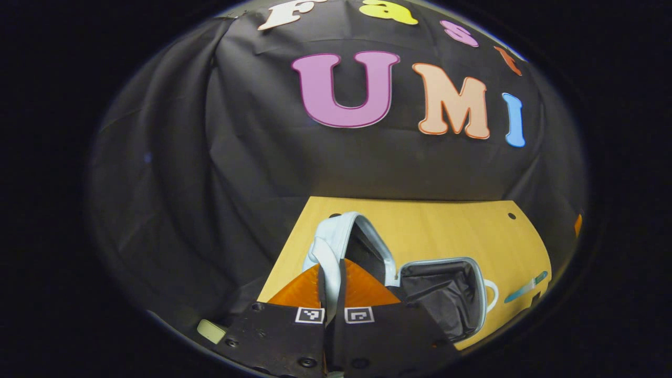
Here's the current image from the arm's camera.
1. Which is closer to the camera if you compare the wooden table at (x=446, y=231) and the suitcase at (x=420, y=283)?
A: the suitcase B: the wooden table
A
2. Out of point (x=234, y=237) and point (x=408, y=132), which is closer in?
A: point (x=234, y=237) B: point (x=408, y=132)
B
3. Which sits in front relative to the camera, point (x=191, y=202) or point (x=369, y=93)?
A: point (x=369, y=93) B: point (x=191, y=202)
A
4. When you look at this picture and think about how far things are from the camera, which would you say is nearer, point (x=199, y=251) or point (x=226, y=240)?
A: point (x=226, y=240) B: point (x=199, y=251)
B
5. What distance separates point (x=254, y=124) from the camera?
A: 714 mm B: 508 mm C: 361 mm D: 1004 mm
B
